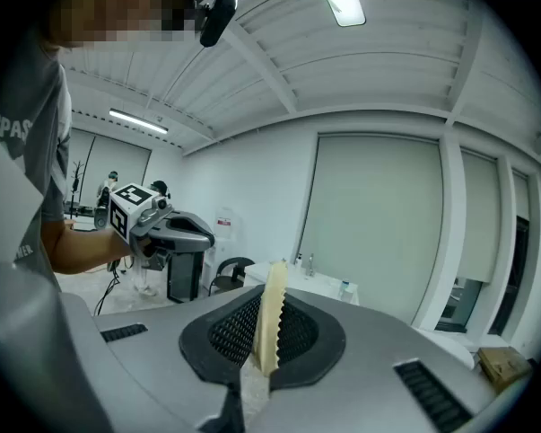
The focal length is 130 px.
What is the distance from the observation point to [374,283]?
1147 mm

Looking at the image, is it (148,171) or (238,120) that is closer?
(238,120)

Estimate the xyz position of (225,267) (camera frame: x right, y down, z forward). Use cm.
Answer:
(-62.7, 71.3, 177.8)

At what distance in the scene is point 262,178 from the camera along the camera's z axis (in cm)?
188.5

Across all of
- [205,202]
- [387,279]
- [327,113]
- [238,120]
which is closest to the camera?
[387,279]

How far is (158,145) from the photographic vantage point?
2.943 m

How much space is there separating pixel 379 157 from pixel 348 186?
0.519 metres

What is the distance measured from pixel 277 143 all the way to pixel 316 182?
0.809 m

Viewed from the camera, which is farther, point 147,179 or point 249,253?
point 147,179

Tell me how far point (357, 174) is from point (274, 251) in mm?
1345

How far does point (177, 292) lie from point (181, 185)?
3.277m

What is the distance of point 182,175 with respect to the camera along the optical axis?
3.636 m

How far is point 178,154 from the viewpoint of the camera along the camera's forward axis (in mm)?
3477

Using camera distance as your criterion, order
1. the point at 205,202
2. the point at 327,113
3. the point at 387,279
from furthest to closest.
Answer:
the point at 205,202 → the point at 327,113 → the point at 387,279

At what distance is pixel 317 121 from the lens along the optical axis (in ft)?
4.995

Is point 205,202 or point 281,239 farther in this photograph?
point 205,202

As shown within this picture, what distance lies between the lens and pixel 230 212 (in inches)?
77.50

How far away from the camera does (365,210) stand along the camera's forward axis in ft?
4.281

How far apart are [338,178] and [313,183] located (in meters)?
0.314

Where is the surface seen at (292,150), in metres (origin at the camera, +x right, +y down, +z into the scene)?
(0.287, -0.872, 1.681)

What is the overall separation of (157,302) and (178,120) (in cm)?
293.8

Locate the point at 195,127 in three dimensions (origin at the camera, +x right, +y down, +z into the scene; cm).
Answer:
(-147.1, -176.3, 217.1)

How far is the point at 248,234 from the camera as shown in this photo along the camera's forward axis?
1.900 metres
